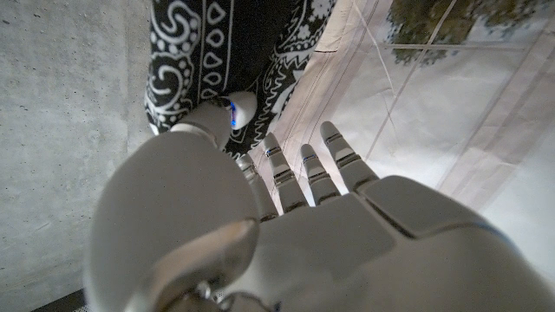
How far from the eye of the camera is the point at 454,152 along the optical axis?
7.80 inches

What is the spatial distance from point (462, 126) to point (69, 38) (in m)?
0.840

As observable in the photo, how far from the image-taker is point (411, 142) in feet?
0.742

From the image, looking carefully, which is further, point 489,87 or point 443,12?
point 443,12

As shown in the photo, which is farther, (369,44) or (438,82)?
(369,44)

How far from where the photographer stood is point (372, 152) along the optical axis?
25.9 cm

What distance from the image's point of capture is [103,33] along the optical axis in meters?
0.552

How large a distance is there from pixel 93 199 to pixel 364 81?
0.961m

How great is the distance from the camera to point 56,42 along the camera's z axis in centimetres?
50.1

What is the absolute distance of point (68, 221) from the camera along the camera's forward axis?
703mm

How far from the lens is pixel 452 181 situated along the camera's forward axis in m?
0.204

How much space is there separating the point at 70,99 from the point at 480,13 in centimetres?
88.5

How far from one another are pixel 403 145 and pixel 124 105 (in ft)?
2.656

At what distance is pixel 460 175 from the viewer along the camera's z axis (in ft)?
0.647

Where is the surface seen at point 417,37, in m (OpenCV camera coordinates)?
(0.178, -0.140, 0.238)

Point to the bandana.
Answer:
(208, 43)

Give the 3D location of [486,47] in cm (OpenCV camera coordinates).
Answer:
(20.9, -10.3, 19.0)

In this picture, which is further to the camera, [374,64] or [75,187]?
[75,187]
